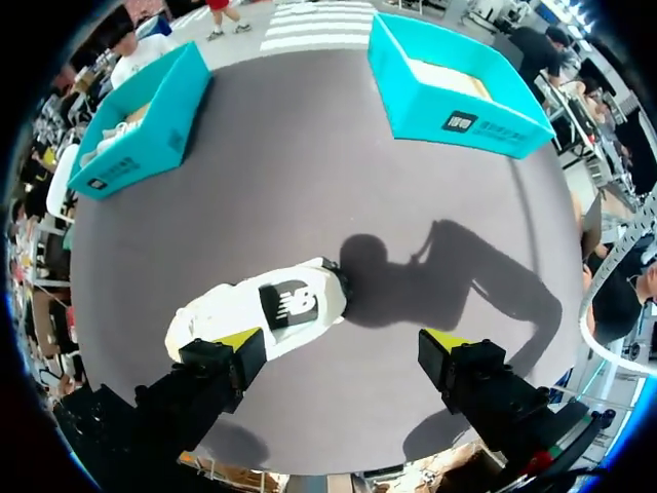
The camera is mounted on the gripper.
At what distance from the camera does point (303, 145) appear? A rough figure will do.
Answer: 33 centimetres
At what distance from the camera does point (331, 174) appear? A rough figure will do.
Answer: 33 centimetres
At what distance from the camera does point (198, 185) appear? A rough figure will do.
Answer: 31 centimetres
